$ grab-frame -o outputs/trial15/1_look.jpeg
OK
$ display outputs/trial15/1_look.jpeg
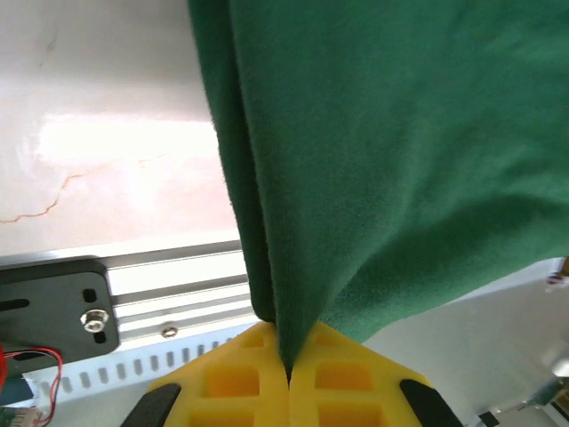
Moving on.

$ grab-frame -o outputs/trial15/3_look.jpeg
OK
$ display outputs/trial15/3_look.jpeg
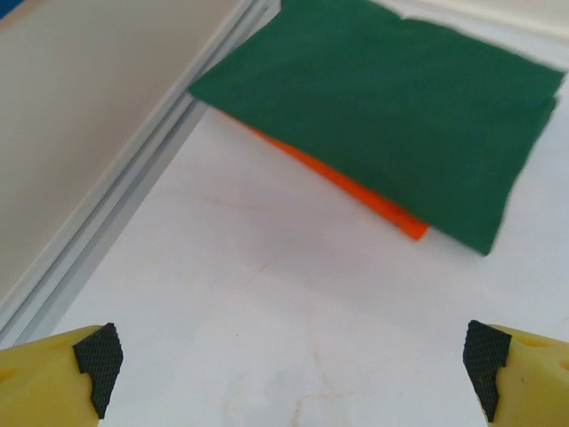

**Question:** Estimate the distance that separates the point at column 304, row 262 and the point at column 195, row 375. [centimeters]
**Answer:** around 11.7 centimeters

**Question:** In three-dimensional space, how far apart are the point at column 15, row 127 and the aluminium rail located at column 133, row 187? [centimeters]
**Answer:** around 9.7 centimeters

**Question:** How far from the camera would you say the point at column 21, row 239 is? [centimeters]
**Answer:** around 29.8 centimeters

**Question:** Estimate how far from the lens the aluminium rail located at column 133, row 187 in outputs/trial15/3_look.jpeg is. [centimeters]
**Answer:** around 32.3 centimeters

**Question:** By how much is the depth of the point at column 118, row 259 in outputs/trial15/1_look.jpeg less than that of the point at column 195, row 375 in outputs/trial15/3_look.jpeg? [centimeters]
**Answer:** 5.9 centimeters

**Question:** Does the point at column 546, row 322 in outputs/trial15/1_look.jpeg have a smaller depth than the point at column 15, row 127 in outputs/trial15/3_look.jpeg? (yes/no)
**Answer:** no

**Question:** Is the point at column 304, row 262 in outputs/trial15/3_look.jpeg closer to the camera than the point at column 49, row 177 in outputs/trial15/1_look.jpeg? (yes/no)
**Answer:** no

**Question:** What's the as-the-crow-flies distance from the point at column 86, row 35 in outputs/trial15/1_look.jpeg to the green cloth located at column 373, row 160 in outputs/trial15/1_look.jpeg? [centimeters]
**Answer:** around 12.6 centimeters

